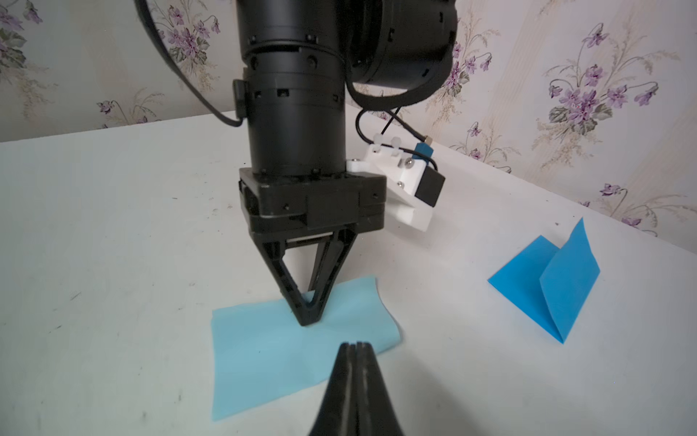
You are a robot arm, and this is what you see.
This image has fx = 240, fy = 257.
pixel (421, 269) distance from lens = 23.3 cm.
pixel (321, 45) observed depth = 12.2 cm.
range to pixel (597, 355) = 18.7 cm.
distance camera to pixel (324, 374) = 15.7 cm.
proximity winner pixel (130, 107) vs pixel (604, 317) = Pixel (604, 317).
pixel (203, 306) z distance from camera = 18.3 cm.
